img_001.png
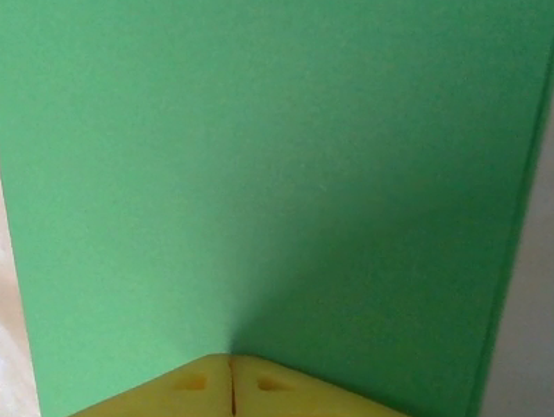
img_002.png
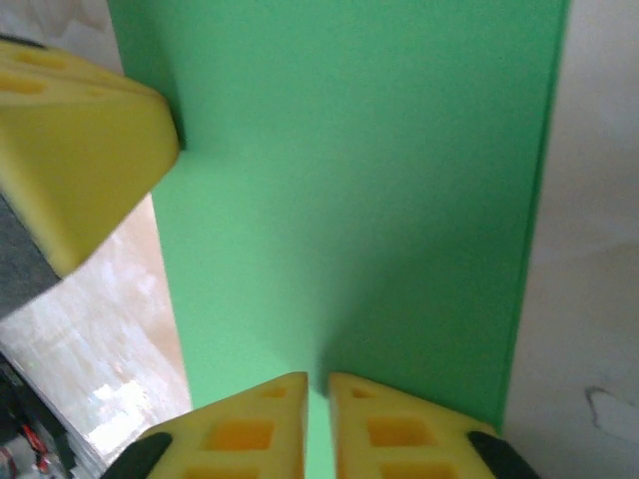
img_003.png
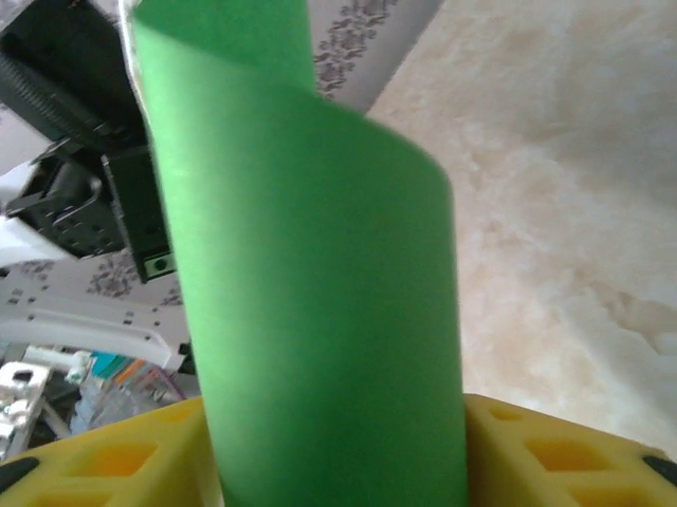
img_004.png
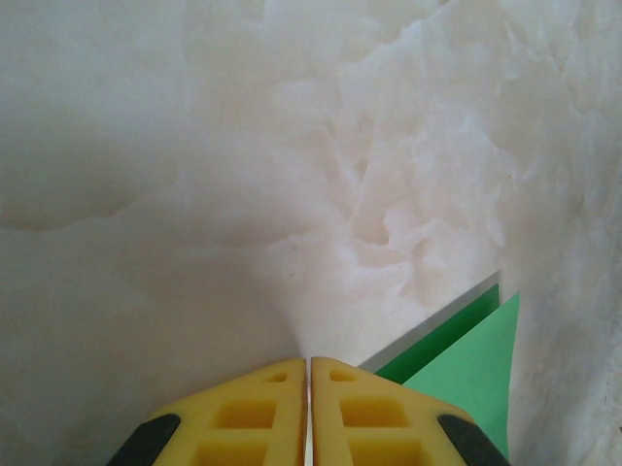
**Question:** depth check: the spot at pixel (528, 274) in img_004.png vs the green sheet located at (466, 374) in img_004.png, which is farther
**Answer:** The spot at pixel (528, 274) in img_004.png

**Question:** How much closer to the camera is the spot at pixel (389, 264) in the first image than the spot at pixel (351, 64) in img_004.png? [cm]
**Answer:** 2.6 cm

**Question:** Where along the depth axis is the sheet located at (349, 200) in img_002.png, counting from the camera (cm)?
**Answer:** 7.2 cm

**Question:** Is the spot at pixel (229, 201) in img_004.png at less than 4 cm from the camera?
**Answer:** No

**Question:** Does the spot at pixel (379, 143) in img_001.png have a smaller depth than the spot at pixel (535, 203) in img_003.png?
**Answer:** Yes

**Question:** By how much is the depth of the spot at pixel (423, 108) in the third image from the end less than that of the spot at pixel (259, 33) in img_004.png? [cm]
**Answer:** 2.2 cm

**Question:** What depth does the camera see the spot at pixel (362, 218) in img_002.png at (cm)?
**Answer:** 7.2 cm

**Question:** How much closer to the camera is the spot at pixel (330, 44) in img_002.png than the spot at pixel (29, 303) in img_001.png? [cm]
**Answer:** 6.3 cm

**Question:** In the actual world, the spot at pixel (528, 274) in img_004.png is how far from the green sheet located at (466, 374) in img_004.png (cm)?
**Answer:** 5.7 cm

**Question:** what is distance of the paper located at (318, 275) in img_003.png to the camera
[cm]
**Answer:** 6.3 cm

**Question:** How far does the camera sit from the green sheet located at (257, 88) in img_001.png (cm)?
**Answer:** 7.0 cm

